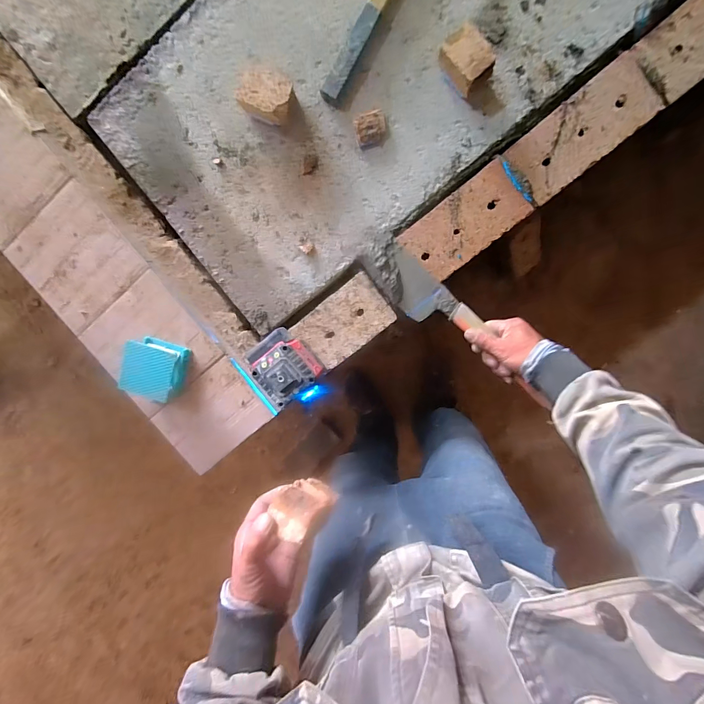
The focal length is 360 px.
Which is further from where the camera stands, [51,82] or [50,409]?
[50,409]

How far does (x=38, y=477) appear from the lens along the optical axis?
4.847 ft

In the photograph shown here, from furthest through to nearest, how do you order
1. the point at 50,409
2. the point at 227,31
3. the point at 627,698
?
the point at 50,409, the point at 227,31, the point at 627,698

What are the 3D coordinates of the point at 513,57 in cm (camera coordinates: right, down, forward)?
(25.8, -47.1, 57.2)

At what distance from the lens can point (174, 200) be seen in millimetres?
648

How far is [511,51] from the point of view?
571 mm

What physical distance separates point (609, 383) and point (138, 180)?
82.6 centimetres

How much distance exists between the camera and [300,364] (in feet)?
1.850

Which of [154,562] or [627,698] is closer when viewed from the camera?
[627,698]

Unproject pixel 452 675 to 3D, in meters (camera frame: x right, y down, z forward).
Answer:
(0.054, 0.175, 0.193)

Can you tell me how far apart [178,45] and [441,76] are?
0.452 m

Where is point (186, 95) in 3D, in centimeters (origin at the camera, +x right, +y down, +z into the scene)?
(-28.8, -44.7, 62.2)

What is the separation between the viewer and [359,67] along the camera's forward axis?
59.2 cm

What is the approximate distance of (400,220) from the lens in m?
0.617

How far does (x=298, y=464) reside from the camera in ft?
4.346

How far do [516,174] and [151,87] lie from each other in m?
0.647

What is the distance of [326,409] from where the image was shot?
133.6 centimetres

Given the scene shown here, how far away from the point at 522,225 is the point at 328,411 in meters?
0.875

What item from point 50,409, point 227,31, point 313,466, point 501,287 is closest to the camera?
point 227,31

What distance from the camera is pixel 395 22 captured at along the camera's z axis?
1.885 ft

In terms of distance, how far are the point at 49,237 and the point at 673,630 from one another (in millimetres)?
939

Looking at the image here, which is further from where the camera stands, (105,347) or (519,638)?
(105,347)

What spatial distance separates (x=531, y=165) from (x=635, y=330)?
0.964 m
